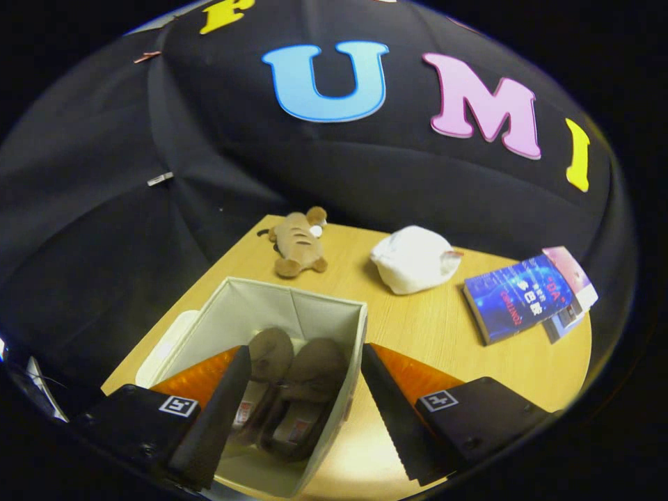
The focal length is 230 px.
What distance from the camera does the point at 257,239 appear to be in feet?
2.123

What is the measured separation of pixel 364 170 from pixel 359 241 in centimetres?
22.5

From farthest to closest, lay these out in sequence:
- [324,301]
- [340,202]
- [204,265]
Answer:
1. [204,265]
2. [340,202]
3. [324,301]

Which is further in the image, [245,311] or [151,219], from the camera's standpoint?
[151,219]

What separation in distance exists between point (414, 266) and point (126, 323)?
93.0 cm

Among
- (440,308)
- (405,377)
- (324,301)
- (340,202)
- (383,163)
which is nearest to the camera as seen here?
(405,377)

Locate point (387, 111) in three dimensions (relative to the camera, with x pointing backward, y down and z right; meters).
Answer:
(-0.462, -0.398, 0.145)

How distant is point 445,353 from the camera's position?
334mm

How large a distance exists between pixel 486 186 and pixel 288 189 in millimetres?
606

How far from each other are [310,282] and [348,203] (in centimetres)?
31.9

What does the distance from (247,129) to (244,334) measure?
2.150 feet

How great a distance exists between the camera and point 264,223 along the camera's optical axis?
2.385ft

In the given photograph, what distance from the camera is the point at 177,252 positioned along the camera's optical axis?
748mm

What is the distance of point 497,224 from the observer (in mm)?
564

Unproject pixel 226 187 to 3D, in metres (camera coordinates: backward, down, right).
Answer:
(-0.729, -0.266, -0.379)

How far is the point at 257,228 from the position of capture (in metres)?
0.702

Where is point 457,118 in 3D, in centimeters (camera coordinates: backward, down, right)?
(-41.5, -37.9, 32.2)

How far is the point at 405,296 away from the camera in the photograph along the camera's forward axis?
45.8 cm

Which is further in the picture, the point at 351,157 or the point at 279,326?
the point at 351,157

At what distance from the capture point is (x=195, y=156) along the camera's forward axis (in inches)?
25.85

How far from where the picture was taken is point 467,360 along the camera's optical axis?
0.313m

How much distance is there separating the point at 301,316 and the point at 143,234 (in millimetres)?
718

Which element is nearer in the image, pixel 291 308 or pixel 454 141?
pixel 291 308
